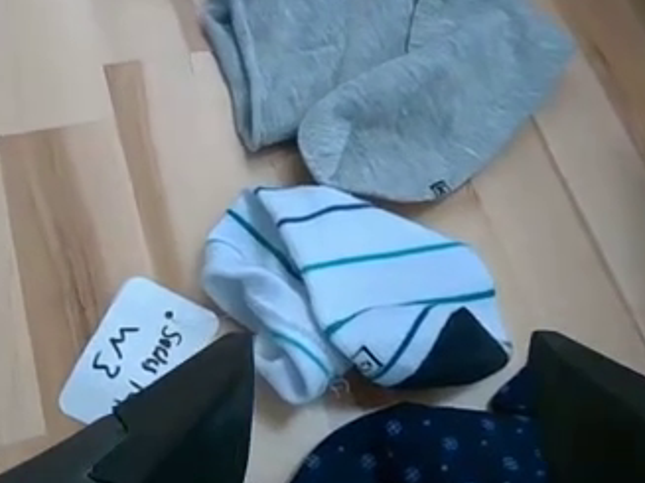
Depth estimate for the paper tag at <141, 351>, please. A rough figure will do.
I'd estimate 21 centimeters.
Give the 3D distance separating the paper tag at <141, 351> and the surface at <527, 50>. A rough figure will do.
That's roughly 20 centimeters.
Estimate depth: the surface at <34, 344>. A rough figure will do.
21 centimeters from the camera.
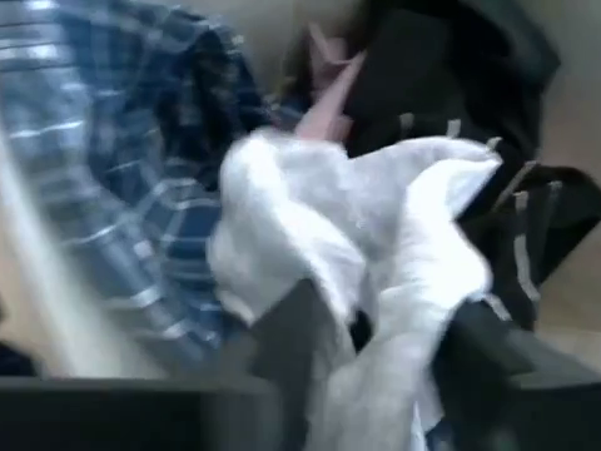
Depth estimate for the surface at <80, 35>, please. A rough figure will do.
I'd estimate 14 centimeters.
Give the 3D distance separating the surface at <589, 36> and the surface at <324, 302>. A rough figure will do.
That's roughly 21 centimeters.
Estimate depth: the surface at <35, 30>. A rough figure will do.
13 centimeters from the camera.
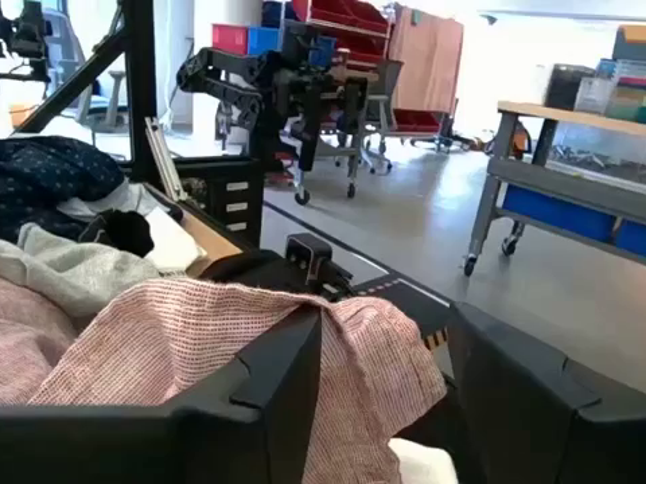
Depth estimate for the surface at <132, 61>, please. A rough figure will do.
I'd estimate 69 centimeters.
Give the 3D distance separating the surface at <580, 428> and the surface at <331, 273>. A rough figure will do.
That's roughly 38 centimeters.
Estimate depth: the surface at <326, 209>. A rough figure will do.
272 centimeters from the camera.
